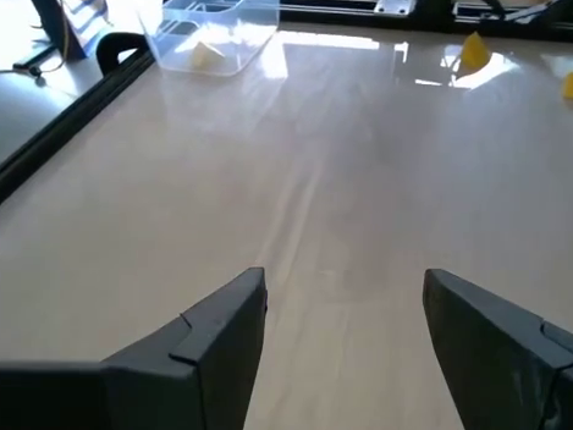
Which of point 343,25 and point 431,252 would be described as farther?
point 343,25

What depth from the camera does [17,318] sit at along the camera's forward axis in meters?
0.285

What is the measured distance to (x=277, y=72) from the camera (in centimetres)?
50.4

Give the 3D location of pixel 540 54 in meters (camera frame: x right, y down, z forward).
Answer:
(0.328, -0.208, 0.499)

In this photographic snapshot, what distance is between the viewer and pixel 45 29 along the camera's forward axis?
8.284ft

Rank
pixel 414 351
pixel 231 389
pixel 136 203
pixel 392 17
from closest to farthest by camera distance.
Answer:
pixel 231 389 → pixel 414 351 → pixel 136 203 → pixel 392 17

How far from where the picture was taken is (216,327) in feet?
0.233

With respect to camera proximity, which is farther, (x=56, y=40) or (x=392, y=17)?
(x=56, y=40)

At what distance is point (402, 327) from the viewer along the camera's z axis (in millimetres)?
261

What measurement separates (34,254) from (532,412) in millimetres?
358

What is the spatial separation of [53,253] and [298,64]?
361 mm

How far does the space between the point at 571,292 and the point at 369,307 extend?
14.3cm

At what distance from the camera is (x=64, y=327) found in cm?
27.7

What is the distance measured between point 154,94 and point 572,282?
1.522 feet

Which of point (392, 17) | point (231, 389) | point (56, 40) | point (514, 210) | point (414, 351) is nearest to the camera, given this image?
point (231, 389)

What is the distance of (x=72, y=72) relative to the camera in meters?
2.417

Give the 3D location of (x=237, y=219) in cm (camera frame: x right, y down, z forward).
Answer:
(-4.1, 0.4, 33.7)

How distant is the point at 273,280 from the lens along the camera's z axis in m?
0.293

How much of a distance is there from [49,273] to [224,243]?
0.137 meters

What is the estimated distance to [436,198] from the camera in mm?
339

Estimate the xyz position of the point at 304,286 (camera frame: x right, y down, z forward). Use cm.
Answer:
(1.4, 5.2, 28.8)

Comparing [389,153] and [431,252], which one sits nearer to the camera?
[431,252]

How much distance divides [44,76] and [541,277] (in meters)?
2.807
